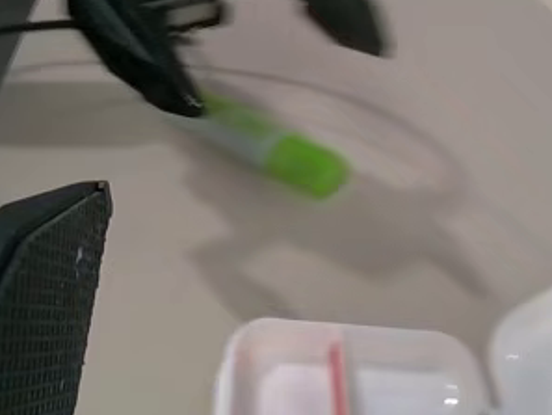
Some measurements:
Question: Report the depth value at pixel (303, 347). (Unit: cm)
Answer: Roughly 27.3 cm.

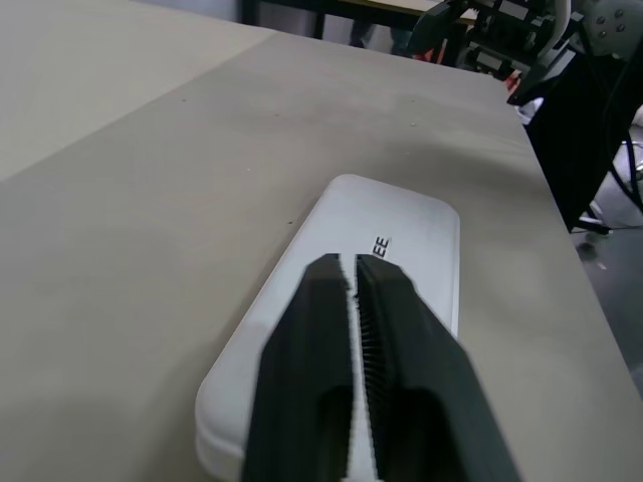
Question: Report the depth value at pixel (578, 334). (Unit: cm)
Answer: Roughly 22.4 cm.

